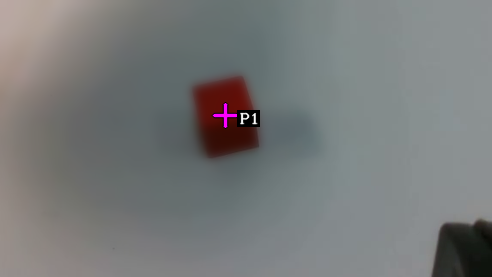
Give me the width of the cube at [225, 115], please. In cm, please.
4.9 cm.
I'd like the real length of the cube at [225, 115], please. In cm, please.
6.8 cm.
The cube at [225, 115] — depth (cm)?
45.8 cm.
